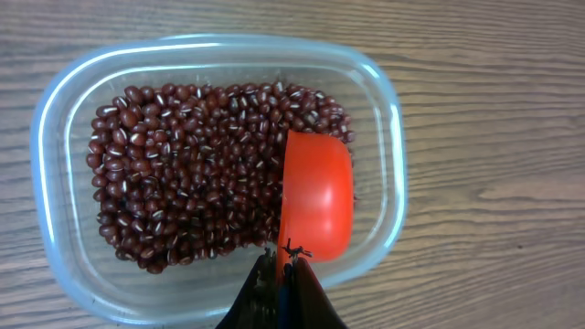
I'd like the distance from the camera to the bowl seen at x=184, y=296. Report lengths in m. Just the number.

0.190

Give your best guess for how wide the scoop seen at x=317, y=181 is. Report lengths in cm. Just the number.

3.1

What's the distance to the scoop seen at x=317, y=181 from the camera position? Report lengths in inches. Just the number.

4.8

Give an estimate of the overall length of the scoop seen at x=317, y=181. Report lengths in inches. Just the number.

2.2

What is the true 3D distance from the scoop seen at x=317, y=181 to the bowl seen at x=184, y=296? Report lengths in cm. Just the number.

13.0

